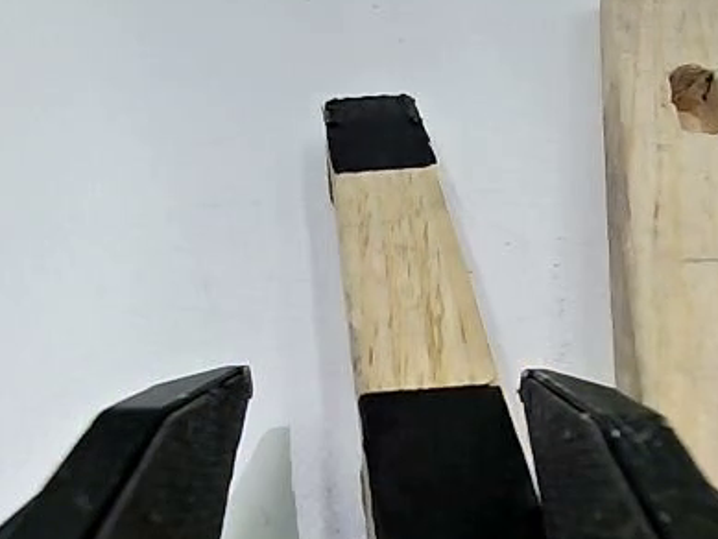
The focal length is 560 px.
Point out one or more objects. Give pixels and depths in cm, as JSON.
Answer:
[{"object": "crossbar", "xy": [410, 283], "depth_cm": 11.6}]

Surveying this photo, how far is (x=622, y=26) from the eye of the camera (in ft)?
0.550

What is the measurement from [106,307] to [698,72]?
15.8 centimetres

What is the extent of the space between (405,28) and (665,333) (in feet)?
0.508

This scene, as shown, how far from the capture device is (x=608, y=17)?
0.577ft

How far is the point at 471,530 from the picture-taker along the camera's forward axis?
0.267ft

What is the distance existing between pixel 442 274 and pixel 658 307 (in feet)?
0.137

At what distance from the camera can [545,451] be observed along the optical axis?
0.083 metres

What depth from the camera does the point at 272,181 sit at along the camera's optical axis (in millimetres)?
158

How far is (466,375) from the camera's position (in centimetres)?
10.0

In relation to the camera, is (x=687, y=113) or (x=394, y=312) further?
(x=687, y=113)

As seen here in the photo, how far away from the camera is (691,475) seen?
0.059 metres

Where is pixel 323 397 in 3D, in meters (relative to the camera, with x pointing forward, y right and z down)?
(0.115, -0.007, 0.027)

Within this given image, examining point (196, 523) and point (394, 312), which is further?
point (394, 312)

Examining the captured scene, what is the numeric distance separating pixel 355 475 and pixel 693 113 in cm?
12.5

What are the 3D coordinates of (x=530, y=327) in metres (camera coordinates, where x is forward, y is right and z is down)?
(0.121, 0.038, 0.013)

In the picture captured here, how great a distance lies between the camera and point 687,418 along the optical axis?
3.32 inches
